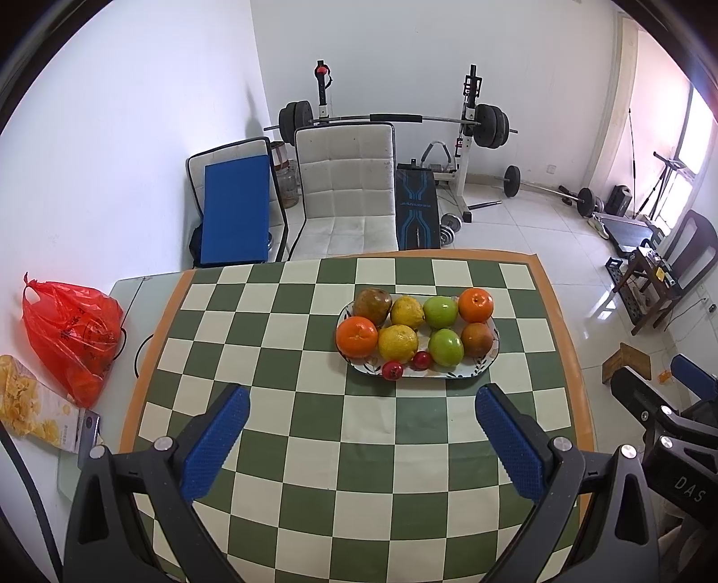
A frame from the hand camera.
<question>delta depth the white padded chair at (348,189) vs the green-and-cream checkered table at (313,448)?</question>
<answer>29.4 inches.</answer>
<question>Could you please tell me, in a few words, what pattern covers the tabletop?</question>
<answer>Green and cream checks</answer>
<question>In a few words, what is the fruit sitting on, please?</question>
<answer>A plate with a patterned rim</answer>
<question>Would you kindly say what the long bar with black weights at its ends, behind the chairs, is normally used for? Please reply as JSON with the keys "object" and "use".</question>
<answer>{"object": "barbell", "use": "weightlifting and strength training"}</answer>
